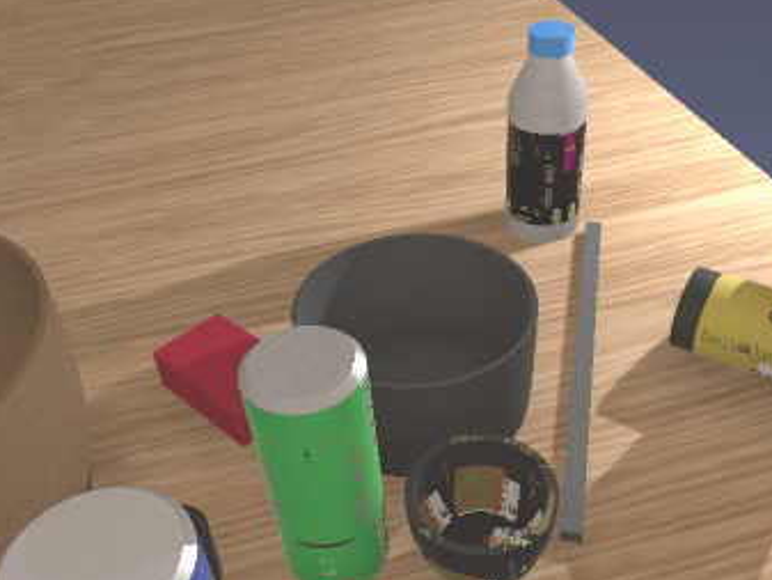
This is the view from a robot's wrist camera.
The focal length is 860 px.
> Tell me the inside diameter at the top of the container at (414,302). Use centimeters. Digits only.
13.1
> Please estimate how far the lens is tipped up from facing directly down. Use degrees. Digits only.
53
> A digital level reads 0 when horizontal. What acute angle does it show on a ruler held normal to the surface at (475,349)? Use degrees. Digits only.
89
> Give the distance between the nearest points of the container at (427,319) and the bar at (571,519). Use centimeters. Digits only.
2.4
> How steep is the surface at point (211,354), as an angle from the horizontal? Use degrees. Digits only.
0
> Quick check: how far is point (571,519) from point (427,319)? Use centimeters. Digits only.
18.2
